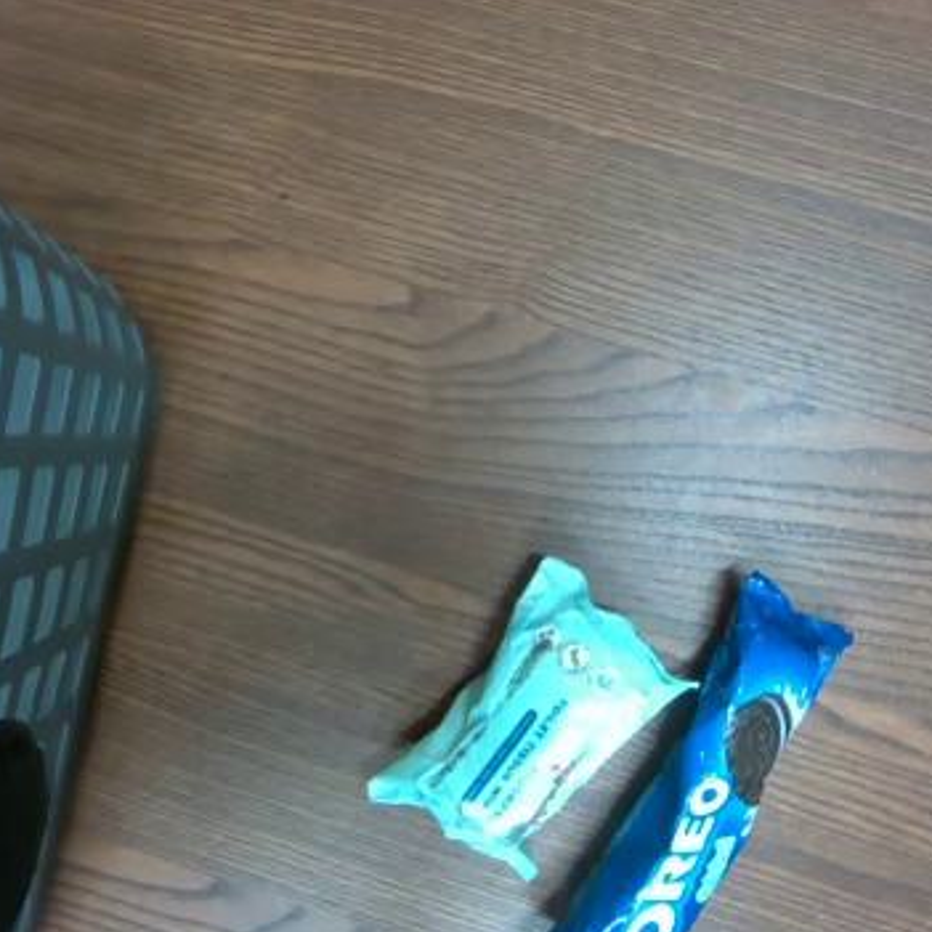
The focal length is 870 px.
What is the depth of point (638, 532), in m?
0.389
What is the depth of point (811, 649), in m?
0.362
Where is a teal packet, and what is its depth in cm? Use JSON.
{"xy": [574, 686], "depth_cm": 35.7}
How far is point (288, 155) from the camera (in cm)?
39.3
